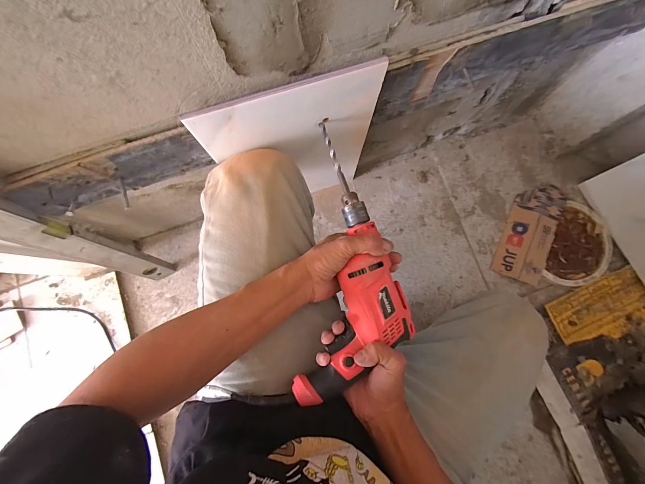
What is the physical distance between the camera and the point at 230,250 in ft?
1.26

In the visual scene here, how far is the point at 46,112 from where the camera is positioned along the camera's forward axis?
296 mm

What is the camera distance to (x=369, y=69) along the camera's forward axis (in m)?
0.35

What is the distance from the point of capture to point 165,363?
291mm

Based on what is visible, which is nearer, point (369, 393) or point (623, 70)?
point (369, 393)

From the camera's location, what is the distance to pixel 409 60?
1.245 ft

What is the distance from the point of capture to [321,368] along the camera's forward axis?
15.03 inches

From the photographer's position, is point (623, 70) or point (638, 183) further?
point (638, 183)

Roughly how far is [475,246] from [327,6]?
1.978 ft

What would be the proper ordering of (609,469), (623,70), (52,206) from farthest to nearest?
(609,469), (623,70), (52,206)

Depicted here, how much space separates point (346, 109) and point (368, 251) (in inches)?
8.09

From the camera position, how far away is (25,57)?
241mm

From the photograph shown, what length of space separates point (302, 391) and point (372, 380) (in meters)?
0.09

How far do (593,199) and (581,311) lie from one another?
0.27 meters

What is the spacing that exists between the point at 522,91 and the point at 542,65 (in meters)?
0.08

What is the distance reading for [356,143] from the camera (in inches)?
20.89

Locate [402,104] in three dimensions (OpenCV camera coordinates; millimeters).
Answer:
(125, -217, 472)

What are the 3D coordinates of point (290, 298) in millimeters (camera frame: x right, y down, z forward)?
(-39, 68, 362)

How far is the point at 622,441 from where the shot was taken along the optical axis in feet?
2.00

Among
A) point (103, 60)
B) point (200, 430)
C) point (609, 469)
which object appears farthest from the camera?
point (609, 469)

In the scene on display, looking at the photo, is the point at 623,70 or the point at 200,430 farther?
the point at 623,70

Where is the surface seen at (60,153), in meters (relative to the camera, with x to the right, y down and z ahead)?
(-0.309, -0.105, 0.354)

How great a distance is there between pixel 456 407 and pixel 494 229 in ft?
1.51
